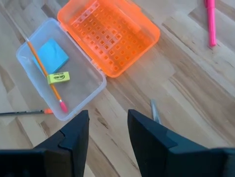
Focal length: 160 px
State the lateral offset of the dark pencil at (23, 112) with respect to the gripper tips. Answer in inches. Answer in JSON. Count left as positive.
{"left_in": 7.4}
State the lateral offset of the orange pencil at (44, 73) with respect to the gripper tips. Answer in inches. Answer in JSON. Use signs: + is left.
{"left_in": 5.2}
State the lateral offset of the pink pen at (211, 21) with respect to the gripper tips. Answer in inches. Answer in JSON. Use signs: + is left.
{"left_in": -8.4}
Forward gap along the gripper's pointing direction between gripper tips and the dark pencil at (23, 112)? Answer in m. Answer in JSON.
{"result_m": 0.249}
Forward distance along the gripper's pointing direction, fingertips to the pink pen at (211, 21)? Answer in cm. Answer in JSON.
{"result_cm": 23.5}
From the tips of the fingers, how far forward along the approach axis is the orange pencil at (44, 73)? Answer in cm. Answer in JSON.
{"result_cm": 27.6}
